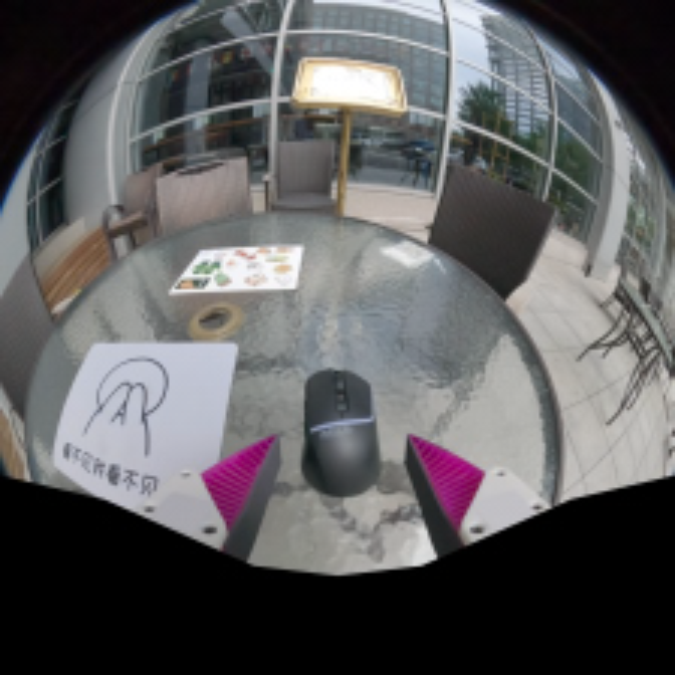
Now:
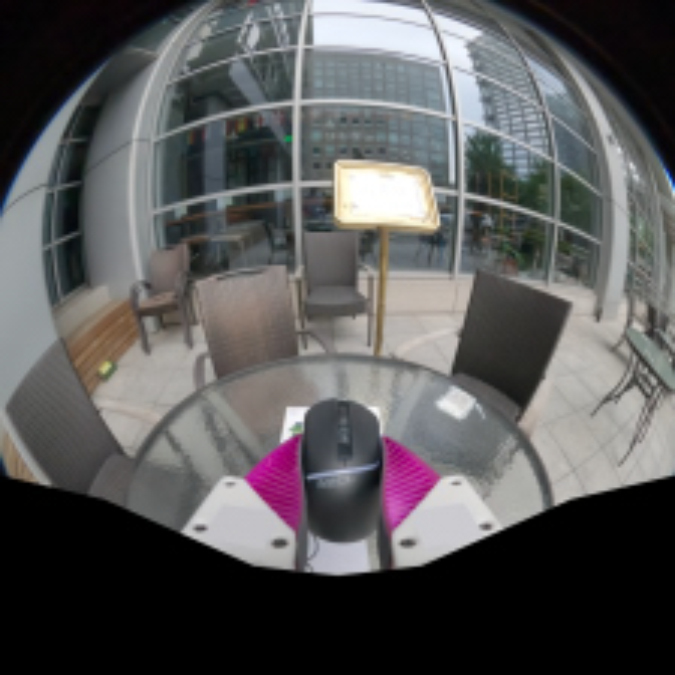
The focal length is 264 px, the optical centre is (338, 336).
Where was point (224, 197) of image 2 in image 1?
[202, 116]
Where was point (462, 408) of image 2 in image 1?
[415, 258]
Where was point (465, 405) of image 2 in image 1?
[419, 256]
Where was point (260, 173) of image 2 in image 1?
[239, 93]
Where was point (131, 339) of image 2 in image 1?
[103, 264]
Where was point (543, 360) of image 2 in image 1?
[526, 261]
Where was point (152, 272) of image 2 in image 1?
[125, 196]
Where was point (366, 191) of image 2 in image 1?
[329, 79]
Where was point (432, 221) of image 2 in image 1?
[399, 105]
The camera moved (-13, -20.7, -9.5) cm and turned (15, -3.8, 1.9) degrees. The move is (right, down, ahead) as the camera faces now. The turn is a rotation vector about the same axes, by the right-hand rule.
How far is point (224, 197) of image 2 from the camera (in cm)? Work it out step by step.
Same point in image 1: (202, 116)
Lens distortion: too large to triangulate
Depth ~ 245.6 cm
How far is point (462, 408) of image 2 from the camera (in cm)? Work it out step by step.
Same point in image 1: (415, 258)
Lens distortion: too large to triangulate
Depth ~ 59.1 cm
